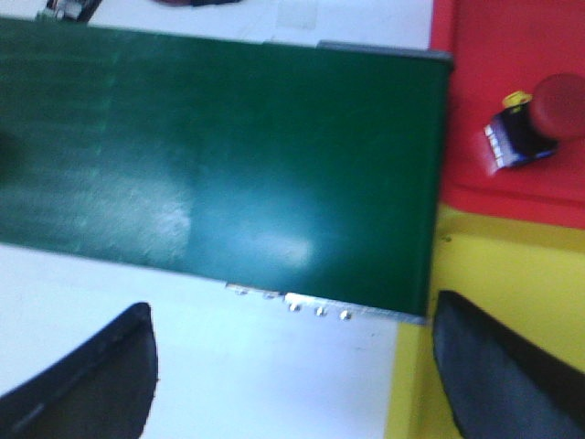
In the actual world, the surface at (583, 53) is how far from the surface at (376, 164)? I need it in cm. Just the number.
=> 19.2
which is nearer, the surface at (583, 53) or the surface at (58, 241)
=> surface at (58, 241)
Now find how far the surface at (259, 274) is from the surface at (341, 394). I need it in cm. Just the number.
=> 11.5
Depth estimate for the surface at (376, 164), please. I need it in cm. Just the number.
=> 25.2
Tell me the distance between the camera and the surface at (341, 394). I need it in cm. Just the number.
=> 30.2
